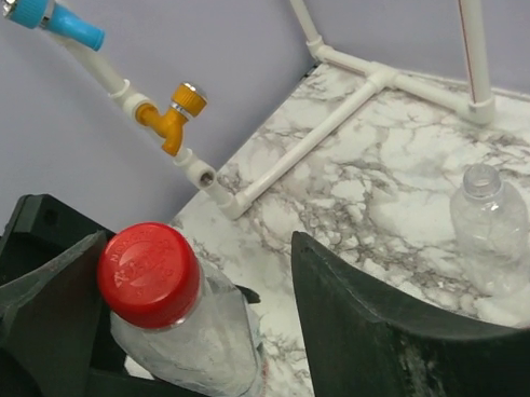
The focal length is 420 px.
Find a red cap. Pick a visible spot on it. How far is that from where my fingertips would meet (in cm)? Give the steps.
Where the fingertips would meet: pixel (200, 243), depth ≈ 14.9 cm
Red cap: pixel (147, 273), depth ≈ 12.3 cm
Ahead = object depth - fingertip depth = 12.3 - 14.9 = -2.6 cm
Right of the fingertips ≈ -1.4 cm
Down from the fingertips ≈ 0.6 cm
Distance = √(ahead² + right² + down²) = √((-2.6)² + (-1.4)² + 0.6²) = 3.0 cm
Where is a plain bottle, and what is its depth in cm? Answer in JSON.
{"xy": [488, 208], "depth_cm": 36.9}
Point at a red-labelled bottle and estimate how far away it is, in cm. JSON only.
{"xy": [184, 322], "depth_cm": 14.0}
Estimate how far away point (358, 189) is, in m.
0.667
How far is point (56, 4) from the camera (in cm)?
37.3
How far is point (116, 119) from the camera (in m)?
0.735
